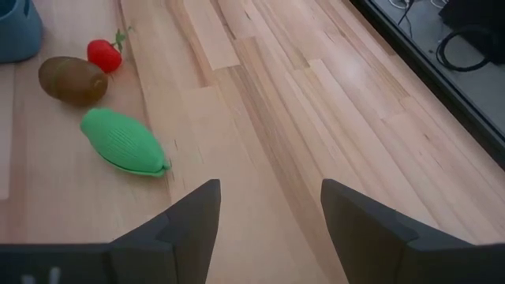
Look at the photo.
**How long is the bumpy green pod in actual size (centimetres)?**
9.3

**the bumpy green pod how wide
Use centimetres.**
4.6

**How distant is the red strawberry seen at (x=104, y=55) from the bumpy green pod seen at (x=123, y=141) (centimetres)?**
13.4

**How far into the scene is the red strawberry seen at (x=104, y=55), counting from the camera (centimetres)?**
30.4

